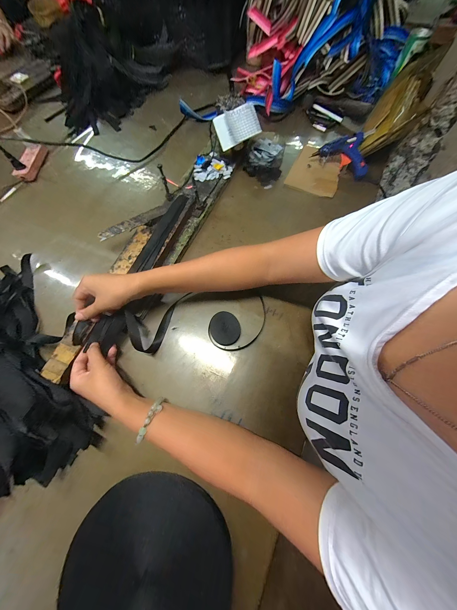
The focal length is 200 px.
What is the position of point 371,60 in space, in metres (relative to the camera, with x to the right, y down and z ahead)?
(0.436, -0.746, 0.599)

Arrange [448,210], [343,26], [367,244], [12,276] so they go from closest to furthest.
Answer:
[448,210]
[367,244]
[12,276]
[343,26]

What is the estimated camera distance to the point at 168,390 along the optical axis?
338mm

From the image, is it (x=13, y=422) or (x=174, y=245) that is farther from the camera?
(x=174, y=245)

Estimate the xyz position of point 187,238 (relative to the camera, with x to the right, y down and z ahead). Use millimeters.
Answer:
(-92, -149, 437)

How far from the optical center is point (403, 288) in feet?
0.598

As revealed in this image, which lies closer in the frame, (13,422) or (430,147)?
(13,422)

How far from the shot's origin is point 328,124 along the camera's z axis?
0.587 meters

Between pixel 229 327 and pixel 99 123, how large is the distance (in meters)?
0.779

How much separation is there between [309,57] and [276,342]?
0.886m

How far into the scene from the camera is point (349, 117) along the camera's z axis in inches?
23.56

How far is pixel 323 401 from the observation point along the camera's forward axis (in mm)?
229

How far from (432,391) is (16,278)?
0.675 meters

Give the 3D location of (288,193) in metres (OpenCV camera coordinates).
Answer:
(0.156, -0.288, 0.506)

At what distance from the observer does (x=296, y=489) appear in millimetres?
218

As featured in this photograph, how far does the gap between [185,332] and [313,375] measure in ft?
0.763

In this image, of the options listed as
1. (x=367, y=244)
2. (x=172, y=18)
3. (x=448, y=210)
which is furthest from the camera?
(x=172, y=18)

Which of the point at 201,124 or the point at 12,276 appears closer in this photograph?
the point at 12,276

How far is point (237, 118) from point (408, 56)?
0.593 meters

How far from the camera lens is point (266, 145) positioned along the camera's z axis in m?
0.511

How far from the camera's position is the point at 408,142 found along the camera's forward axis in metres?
0.481

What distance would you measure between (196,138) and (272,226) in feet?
1.240

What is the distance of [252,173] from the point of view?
520mm
